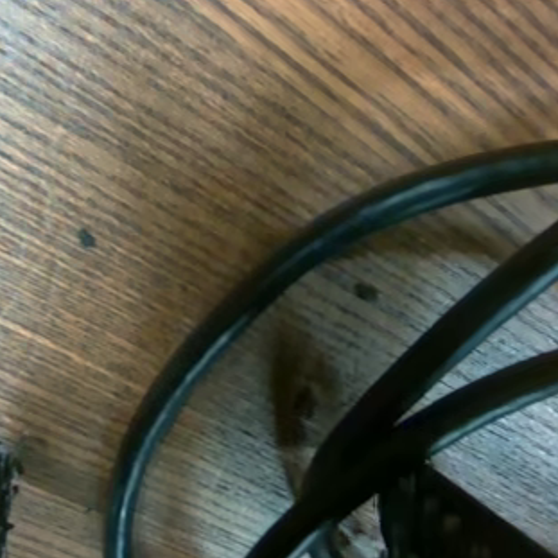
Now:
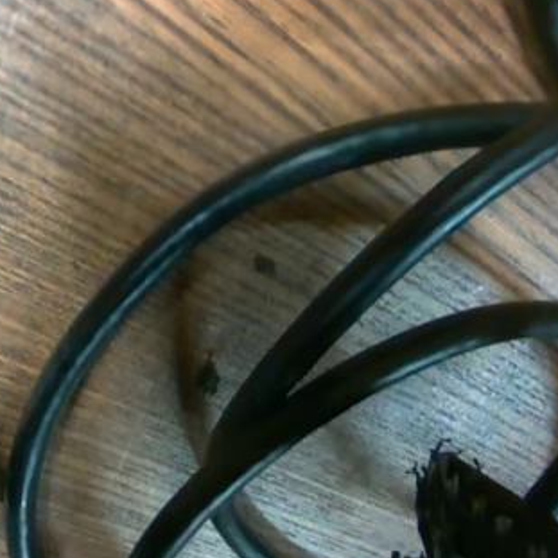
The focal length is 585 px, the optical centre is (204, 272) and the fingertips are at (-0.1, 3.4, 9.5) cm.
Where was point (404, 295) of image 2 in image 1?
[505, 325]
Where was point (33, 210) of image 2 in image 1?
[147, 234]
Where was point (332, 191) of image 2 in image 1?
[436, 220]
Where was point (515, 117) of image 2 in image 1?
out of view
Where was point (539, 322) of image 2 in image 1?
out of view
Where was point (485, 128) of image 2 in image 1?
out of view
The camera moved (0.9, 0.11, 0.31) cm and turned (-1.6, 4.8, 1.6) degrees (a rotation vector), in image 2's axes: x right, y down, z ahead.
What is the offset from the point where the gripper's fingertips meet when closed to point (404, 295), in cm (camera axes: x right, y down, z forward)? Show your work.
In image 1: (505, 325)
Lens distortion: small
Without the rotation = (505, 325) rotated by (1.6, -4.8, -1.6) degrees = (446, 299)
Parallax in x = 446 - 404 = 42 px
Pixels from centre = 446 - 204 = 242 px
Depth = (focal length × move right - pixels from centre × move ahead) / parallax = (585 × 0.9 - 242 × 0.31) / 42 = (526.5 - 75.02) / 42 = 451.48 / 42 = 10.7 cm
Right of the camera = (x - centre x) × depth / focal length = (404 - 204) × 10.7 / 585 = 3.7 cm
Down from the camera = (y - centre y) × depth / focal length = (295 - 272) × 10.7 / 585 = 0.4 cm
Offset = (right, down, depth) - fingertips = (3.7, 0.4, 10.7) - (-0.1, 3.4, 9.5) = (3.8, -3.0, 1.2) cm
Between the fingers? no
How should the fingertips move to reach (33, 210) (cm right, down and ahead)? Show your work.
In image 1: (147, 234)
Lens distortion: small
Without the rotation = (147, 234) rotated by (1.6, -4.8, -1.6) degrees = (96, 219)
Parallax in x = 96 - 33 = 63 px
Pixels from centre = 96 - 204 = -108 px
Depth = (focal length × move right - pixels from centre × move ahead) / parallax = (585 × 0.9 - (-108) × 0.31) / 63 = (526.5 - (-33.48)) / 63 = 559.98 / 63 = 8.9 cm
Right of the camera = (x - centre x) × depth / focal length = (33 - 204) × 8.9 / 585 = -2.6 cm
Down from the camera = (y - centre y) × depth / focal length = (210 - 272) × 8.9 / 585 = -0.9 cm
Offset = (right, down, depth) - fingertips = (-2.6, -0.9, 8.9) - (-0.1, 3.4, 9.5) = (-2.5, -4.3, -0.6) cm
Between the fingers? no
